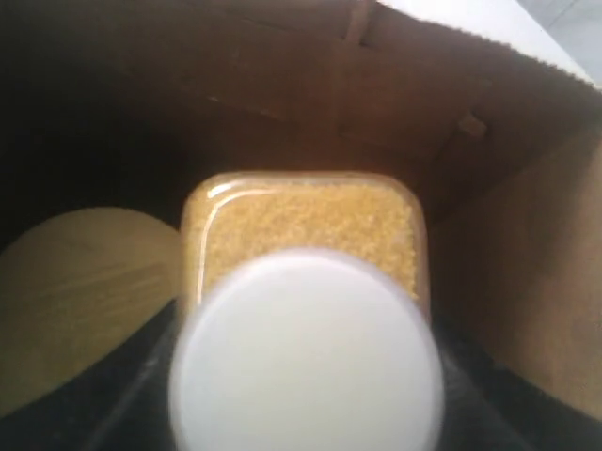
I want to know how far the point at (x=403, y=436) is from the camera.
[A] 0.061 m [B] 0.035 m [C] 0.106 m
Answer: A
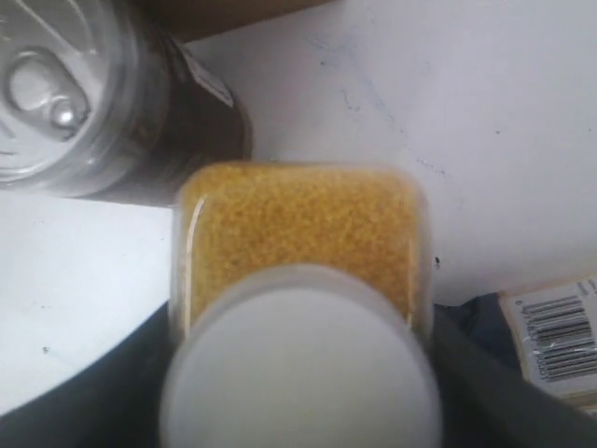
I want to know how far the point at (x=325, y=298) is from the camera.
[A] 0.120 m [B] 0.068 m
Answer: B
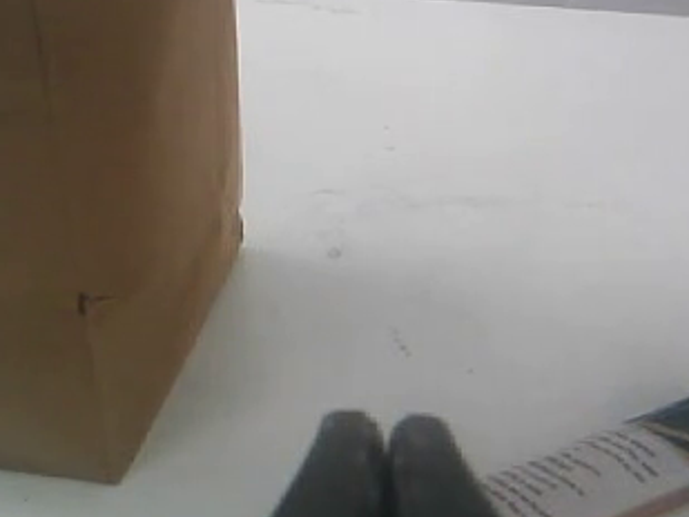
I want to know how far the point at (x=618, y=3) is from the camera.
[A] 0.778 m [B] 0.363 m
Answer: A
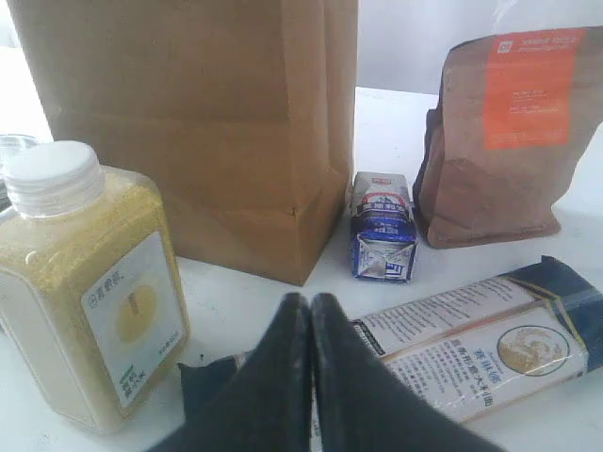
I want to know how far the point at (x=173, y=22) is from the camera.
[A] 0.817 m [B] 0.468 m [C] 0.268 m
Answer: C
